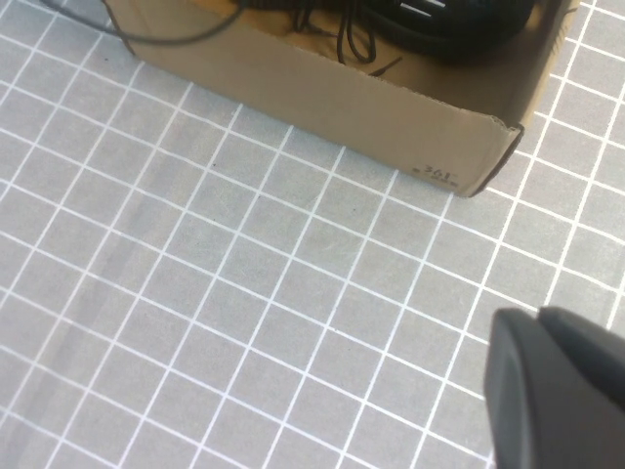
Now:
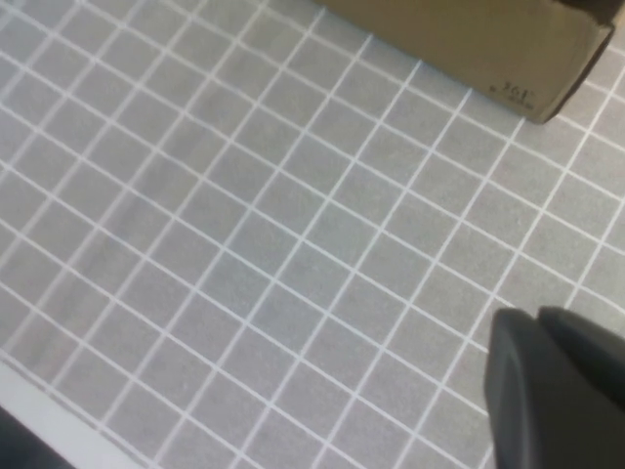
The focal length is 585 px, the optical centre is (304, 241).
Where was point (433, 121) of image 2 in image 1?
[364, 207]
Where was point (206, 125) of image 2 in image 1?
[136, 239]
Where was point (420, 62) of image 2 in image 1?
[343, 148]
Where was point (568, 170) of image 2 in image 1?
[502, 242]
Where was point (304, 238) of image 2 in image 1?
[250, 347]
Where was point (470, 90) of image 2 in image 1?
[396, 172]
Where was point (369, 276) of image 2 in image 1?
[321, 377]
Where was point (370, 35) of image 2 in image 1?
[291, 126]
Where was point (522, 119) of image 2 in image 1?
[451, 195]
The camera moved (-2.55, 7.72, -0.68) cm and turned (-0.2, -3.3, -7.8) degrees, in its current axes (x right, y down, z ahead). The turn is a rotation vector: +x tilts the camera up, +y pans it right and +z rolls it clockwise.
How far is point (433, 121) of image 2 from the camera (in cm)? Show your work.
In image 1: (364, 207)
Lens distortion: small
Without the rotation = (364, 207) rotated by (0.2, 3.3, 7.8) degrees = (402, 216)
Parallax in y = 216 - 121 = 95 px
Pixels from centre = 216 - 241 = -25 px
Depth = (focal length * move down - pixels from centre * move ahead) / parallax = (585 * 7.72 - (-25) * (-0.68)) / 95 = (4516.2 - 17) / 95 = 4499.2 / 95 = 47.4 cm
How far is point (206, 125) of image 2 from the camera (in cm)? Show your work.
In image 1: (136, 239)
Lens distortion: small
Without the rotation = (136, 239) rotated by (0.2, 3.3, 7.8) degrees = (174, 217)
Parallax in y = 217 - 125 = 92 px
Pixels from centre = 217 - 241 = -24 px
Depth = (focal length * move down - pixels from centre * move ahead) / parallax = (585 * 7.72 - (-24) * (-0.68)) / 92 = (4516.2 - 16.32) / 92 = 4499.88 / 92 = 48.9 cm
